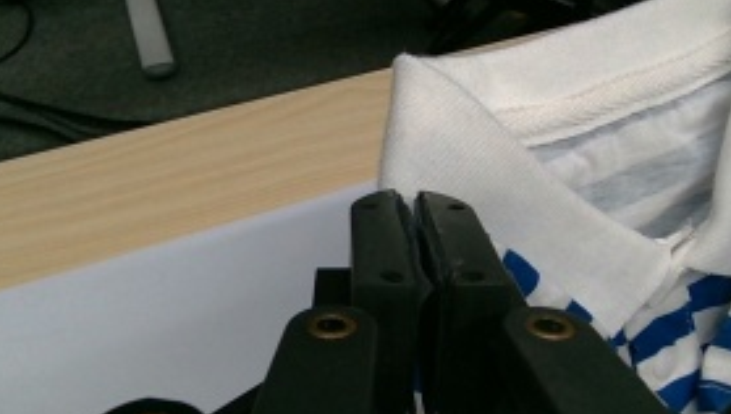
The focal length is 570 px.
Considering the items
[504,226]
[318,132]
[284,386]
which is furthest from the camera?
[318,132]

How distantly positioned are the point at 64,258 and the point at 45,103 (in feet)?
3.625

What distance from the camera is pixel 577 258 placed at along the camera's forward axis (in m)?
0.114

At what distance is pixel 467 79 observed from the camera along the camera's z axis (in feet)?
0.419

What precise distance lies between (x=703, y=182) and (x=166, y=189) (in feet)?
0.827

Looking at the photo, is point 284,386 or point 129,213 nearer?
point 284,386

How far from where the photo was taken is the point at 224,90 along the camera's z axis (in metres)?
1.273

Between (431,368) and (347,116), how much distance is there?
27.8 cm

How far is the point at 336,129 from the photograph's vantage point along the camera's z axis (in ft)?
1.123

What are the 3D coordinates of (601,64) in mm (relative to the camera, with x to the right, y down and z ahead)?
(56, -34, 136)

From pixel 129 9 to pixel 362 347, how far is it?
4.949 ft

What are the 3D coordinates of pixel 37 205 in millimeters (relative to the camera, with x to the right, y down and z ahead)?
(-170, -1, 294)

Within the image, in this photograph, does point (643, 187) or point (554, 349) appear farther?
point (643, 187)

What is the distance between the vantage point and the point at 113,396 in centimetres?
21.6

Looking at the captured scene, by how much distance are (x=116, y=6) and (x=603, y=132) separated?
1537 millimetres

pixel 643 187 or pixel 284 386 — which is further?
pixel 643 187

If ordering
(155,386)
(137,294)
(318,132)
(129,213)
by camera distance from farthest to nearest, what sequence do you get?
(318,132) → (129,213) → (137,294) → (155,386)

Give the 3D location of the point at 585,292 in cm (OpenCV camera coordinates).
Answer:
(4.5, 1.8, 11.6)

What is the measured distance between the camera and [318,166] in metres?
0.324

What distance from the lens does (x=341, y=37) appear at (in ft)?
4.645

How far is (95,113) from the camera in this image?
3.957 ft

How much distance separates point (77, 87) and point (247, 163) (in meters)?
1.110

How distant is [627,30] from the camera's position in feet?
0.467
